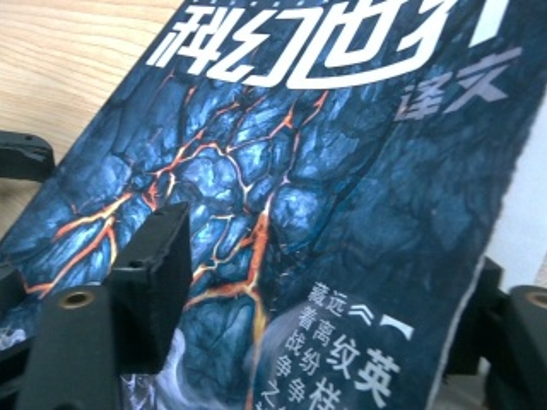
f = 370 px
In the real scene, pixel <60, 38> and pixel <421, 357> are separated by 281 millimeters, point to point.
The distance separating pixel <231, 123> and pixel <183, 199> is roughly 34 millimeters.
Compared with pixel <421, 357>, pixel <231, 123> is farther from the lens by 58 millimeters.
